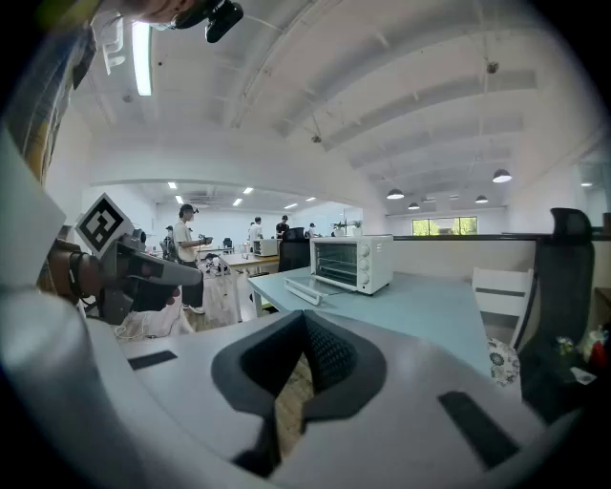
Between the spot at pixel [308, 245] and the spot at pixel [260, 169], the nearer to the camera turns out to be the spot at pixel [308, 245].
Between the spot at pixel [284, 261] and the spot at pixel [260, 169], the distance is 2.25 m.
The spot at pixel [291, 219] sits 5.45 m from the camera.
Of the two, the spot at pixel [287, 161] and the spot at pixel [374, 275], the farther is the spot at pixel [287, 161].
